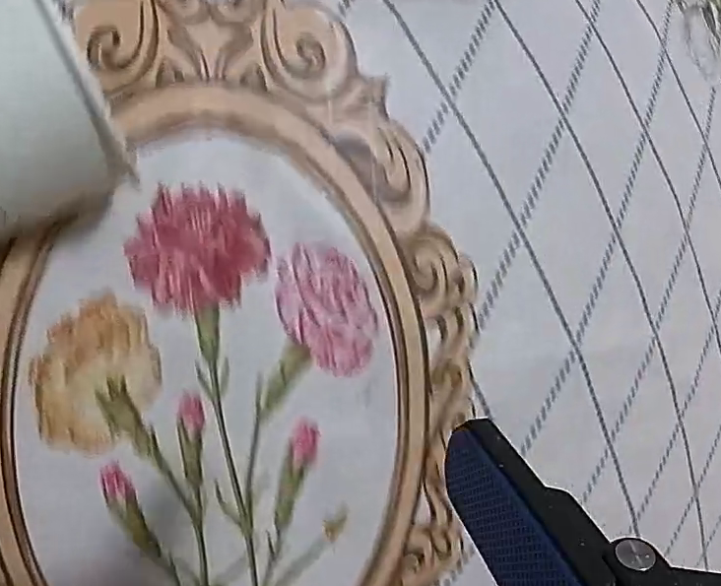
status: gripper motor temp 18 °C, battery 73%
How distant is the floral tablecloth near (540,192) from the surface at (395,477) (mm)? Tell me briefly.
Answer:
approx 133 mm
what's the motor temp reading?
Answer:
The gripper motor temp is 18 °C.
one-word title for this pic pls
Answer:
Carnations
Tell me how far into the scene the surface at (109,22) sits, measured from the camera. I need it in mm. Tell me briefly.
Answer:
Roughly 180 mm from the viewpoint.
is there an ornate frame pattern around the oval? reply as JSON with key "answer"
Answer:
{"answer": "yes"}
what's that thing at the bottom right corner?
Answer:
It's a dark gripper finger with a textured blue pad and a round silver screw.
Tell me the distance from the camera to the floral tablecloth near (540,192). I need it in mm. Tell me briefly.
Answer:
Approximately 259 mm.
